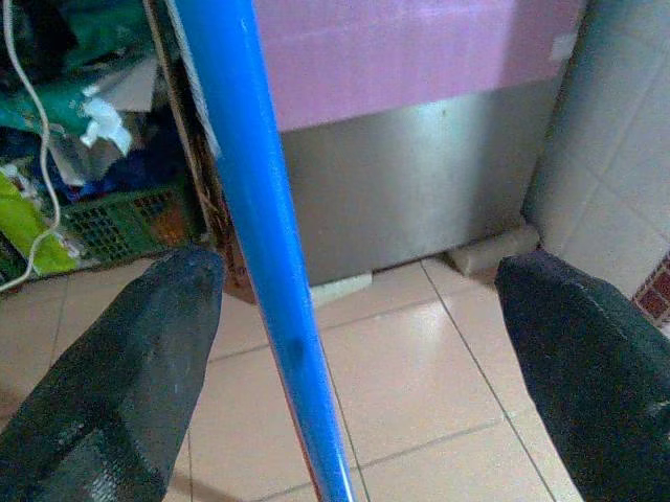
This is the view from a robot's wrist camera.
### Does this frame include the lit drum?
no

### Let me know the depth of the blue handle at <255, 209>. I need it in mm.
129

### How far from the camera would you say the spot at <455, 65> is (mm)?
628

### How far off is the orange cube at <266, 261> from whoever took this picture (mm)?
orange cube not visible

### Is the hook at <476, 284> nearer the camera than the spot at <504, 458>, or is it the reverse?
hook not visible

### how far away is the spot at <83, 147> from the camera in this shot
I need it in mm.
866

